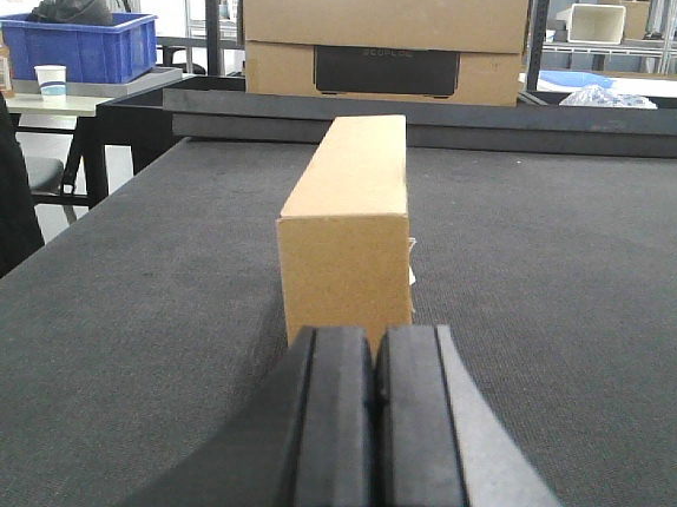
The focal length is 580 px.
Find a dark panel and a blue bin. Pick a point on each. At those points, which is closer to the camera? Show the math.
Dark panel: pixel (387, 72), depth ≈ 99.3 cm
Blue bin: pixel (80, 46), depth ≈ 158.6 cm
Depths: 99.3 < 158.6
Answer: dark panel
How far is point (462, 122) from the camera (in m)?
0.986
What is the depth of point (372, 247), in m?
0.246
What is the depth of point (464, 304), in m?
0.482
